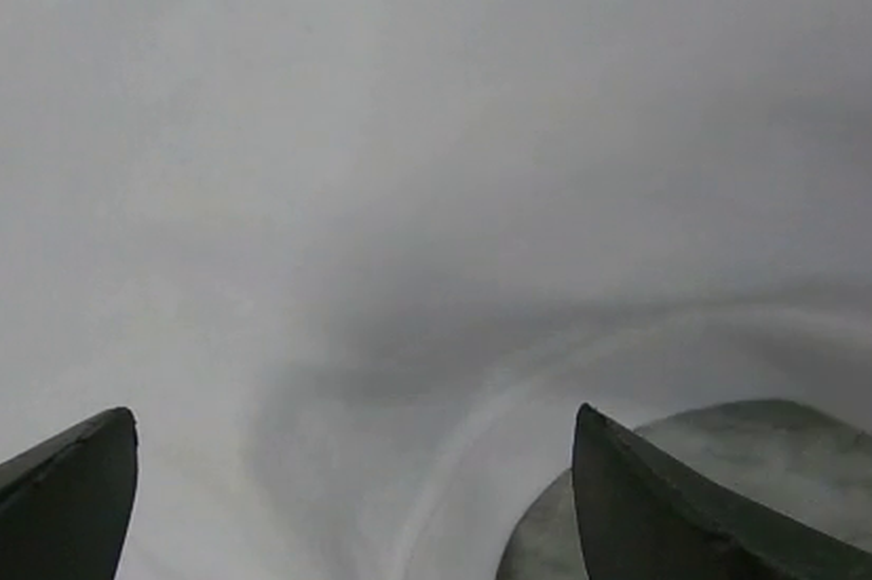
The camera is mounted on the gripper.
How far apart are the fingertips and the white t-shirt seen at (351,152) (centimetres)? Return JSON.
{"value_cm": 7.2}

